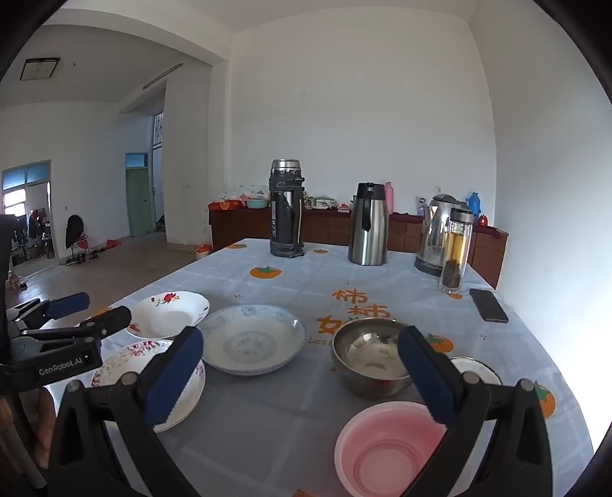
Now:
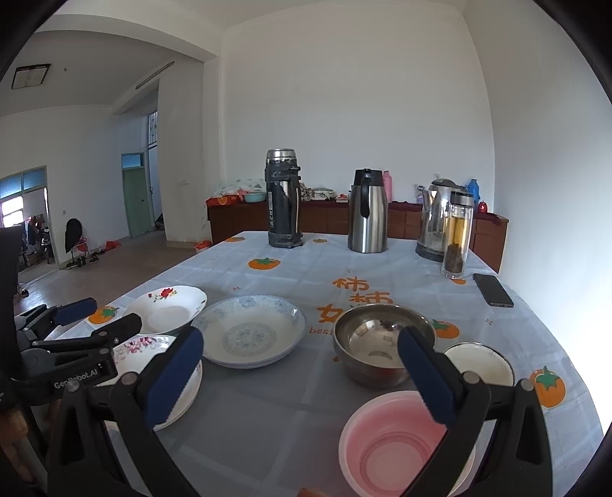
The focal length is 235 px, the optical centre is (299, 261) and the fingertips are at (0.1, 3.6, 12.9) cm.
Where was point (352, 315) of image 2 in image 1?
[350, 328]
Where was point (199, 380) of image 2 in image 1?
[202, 385]
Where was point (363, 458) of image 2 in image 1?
[357, 463]
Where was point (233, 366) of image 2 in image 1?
[234, 372]
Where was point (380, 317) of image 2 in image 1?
[377, 330]
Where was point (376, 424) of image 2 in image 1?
[371, 431]
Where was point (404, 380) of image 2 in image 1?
[397, 391]
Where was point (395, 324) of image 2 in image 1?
[391, 338]
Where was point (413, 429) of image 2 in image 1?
[405, 438]
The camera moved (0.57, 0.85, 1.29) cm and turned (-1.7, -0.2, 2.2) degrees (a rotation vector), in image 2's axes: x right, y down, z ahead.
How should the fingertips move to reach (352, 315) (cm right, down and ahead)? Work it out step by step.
Same point in image 1: (350, 328)
Lens distortion: small
Corrected for the turn = (350, 328) rotated by (1.7, 0.2, -2.2) degrees = (353, 319)
Shift in y = 319 − 315 = 4 px, too small to triangulate
Estimated depth ≈ 30.2 cm
Right of the camera ≈ 7.1 cm
Down from the camera ≈ 7.2 cm
Offset = (right, down, depth) − fingertips = (7.1, 7.2, 30.2) − (0.1, 3.6, 12.9) = (7.0, 3.6, 17.3) cm
Between the fingers? no
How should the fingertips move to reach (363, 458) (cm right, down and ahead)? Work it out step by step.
Same point in image 1: (357, 463)
Lens distortion: too large to triangulate
Estimated depth ≈ 14.8 cm
Right of the camera ≈ 5.7 cm
Down from the camera ≈ 17.5 cm
Offset = (right, down, depth) − fingertips = (5.7, 17.5, 14.8) − (0.1, 3.6, 12.9) = (5.6, 13.9, 1.9) cm
Between the fingers? no
